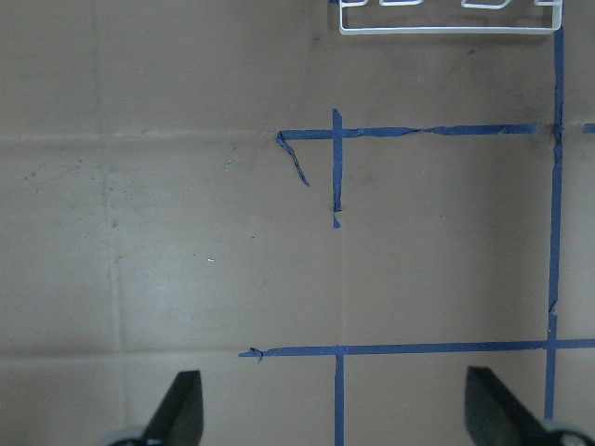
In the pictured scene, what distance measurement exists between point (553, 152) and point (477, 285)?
0.165 meters

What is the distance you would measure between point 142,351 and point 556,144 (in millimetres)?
508

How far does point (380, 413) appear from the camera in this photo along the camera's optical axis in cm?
49.2

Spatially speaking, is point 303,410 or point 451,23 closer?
point 451,23

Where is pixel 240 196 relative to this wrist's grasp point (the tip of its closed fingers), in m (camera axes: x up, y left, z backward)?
(0.086, 0.076, -0.309)

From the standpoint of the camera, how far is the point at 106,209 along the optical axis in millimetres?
470

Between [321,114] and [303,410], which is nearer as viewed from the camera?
[321,114]

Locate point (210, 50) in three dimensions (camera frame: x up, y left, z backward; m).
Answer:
(0.182, 0.094, -0.456)

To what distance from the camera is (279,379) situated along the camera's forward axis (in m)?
0.488

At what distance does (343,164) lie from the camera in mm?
467

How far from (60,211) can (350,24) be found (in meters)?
0.370

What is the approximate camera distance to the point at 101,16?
0.452 meters

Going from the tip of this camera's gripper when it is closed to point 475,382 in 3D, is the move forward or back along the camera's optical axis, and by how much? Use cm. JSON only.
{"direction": "back", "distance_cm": 2.4}

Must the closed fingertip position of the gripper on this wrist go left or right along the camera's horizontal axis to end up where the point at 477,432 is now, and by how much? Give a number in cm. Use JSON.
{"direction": "right", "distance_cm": 4.4}

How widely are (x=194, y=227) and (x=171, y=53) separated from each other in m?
0.185

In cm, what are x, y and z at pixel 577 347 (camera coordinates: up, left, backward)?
(-14.0, -31.4, -48.6)

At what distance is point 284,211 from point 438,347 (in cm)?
22.9

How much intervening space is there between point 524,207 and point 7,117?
567 mm

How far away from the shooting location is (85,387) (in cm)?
48.9

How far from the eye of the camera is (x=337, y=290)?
1.572ft

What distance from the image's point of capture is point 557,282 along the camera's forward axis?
47.9 cm

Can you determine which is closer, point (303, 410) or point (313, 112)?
point (313, 112)

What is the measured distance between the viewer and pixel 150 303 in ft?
1.574

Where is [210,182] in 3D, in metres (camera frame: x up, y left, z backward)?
(0.044, 0.096, -0.468)

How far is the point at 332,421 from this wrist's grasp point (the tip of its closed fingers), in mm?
374
